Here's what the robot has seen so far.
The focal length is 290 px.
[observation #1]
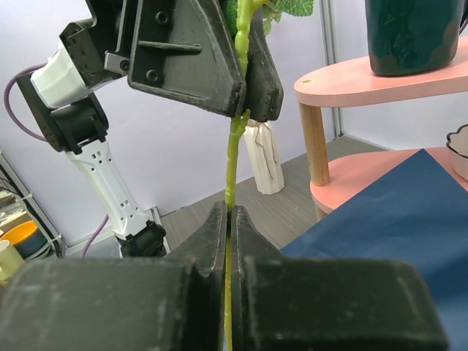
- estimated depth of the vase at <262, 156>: 76.7 cm
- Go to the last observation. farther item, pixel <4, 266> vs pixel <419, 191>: pixel <4, 266>
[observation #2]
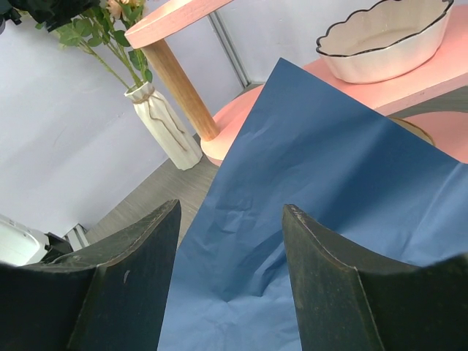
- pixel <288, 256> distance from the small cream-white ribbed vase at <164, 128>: 60.3 cm
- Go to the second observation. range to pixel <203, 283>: 43.1 cm
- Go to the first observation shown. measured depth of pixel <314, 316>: 3.0 cm
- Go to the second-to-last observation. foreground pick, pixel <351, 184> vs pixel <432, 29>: pixel <432, 29>
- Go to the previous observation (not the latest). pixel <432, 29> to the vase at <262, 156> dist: 51.6 cm
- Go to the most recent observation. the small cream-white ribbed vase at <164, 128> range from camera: 68.4 cm
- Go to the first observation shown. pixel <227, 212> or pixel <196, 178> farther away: pixel <196, 178>
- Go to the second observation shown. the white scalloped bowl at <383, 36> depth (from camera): 37.4 cm
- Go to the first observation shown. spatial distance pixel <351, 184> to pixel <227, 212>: 36.5 cm
